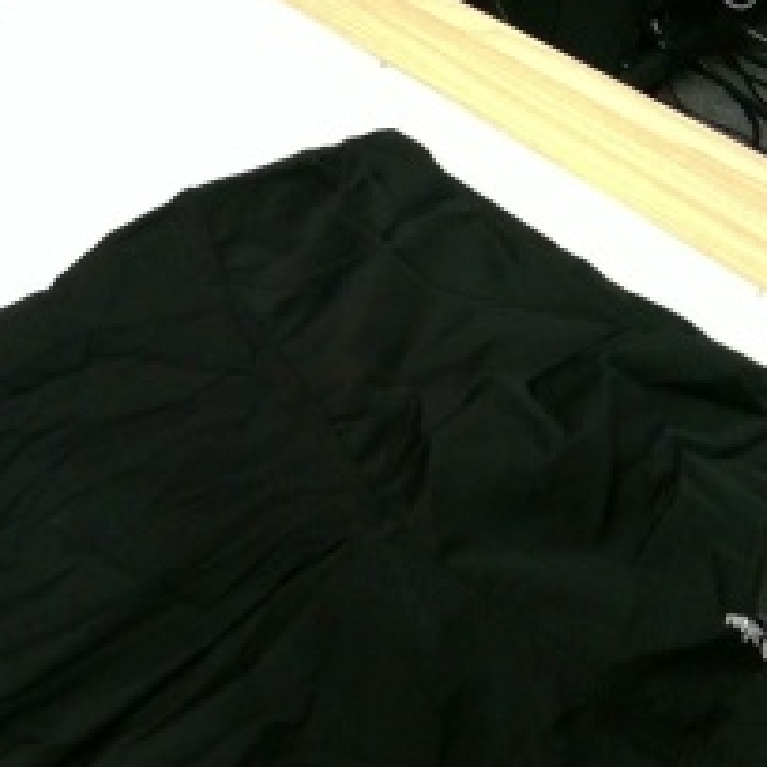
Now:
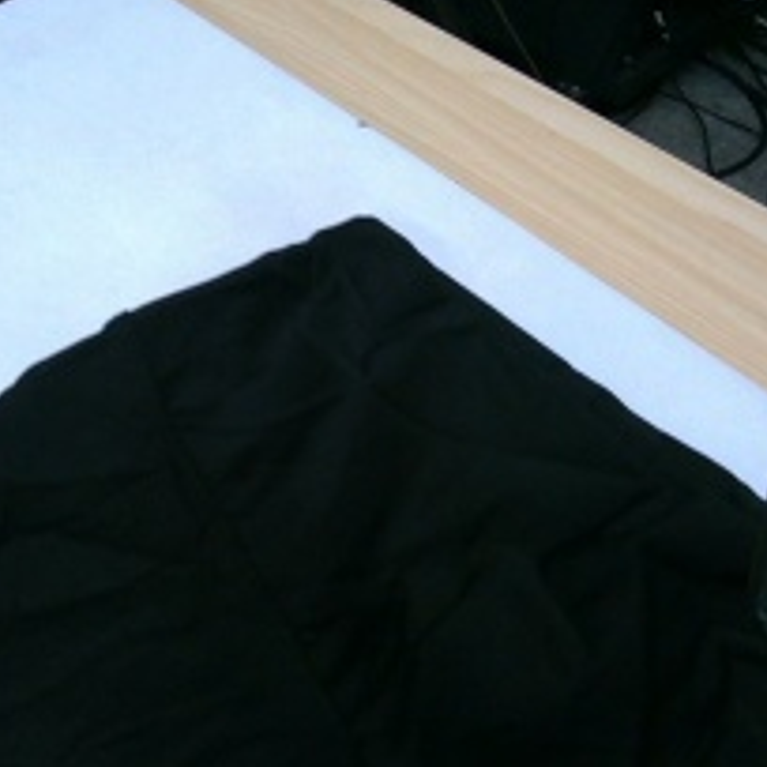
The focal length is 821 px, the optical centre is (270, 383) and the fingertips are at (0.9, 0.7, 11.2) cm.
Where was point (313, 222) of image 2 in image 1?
[344, 132]
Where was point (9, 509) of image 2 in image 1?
[92, 342]
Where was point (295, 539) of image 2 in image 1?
[330, 359]
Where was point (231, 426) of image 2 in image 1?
[276, 279]
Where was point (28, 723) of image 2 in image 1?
[113, 492]
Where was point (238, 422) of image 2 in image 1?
[282, 277]
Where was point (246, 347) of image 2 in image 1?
[287, 223]
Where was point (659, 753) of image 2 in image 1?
[621, 512]
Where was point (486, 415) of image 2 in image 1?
[487, 278]
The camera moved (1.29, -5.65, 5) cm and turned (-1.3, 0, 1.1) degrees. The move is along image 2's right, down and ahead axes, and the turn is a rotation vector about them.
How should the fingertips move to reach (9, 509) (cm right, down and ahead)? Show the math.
Match in image 1: (92, 342)
Lens distortion: small
Corrected for the turn = (92, 342) rotated by (1.3, 0, -1.1) degrees = (91, 327)
Disparity in y = 327 - 509 = -182 px
Pixels from centre = 327 - 383 = -56 px
Depth = (focal length * move down - pixels from centre * move ahead) / disparity = (821 * (-5.65) - (-56) * 5) / (-182) = (-4638.65 - (-280)) / (-182) = -4358.65 / (-182) = 23.9 cm
Right of the camera = (x - centre x) * depth / focal length = (9 - 270) * 23.9 / 821 = -7.6 cm
Down from the camera = (y - centre y) * depth / focal length = (509 - 383) * 23.9 / 821 = 3.7 cm
Offset = (right, down, depth) - fingertips = (-7.6, 3.7, 23.9) - (0.9, 0.7, 11.2) = (-8.5, 3.0, 12.7) cm
Between the fingers? no
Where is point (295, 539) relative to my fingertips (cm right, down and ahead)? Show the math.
Match in image 1: (330, 359)
Lens distortion: small
Corrected for the turn = (330, 359) rotated by (1.3, 0, -1.1) degrees = (329, 339)
Disparity in y = 339 - 539 = -200 px
Pixels from centre = 339 - 383 = -44 px
Depth = (focal length * move down - pixels from centre * move ahead) / disparity = (821 * (-5.65) - (-44) * 5) / (-200) = (-4638.65 - (-220)) / (-200) = -4418.65 / (-200) = 22.1 cm
Right of the camera = (x - centre x) * depth / focal length = (295 - 270) * 22.1 / 821 = 0.7 cm
Down from the camera = (y - centre y) * depth / focal length = (539 - 383) * 22.1 / 821 = 4.2 cm
Offset = (right, down, depth) - fingertips = (0.7, 4.2, 22.1) - (0.9, 0.7, 11.2) = (-0.2, 3.5, 10.9) cm
Between the fingers? no
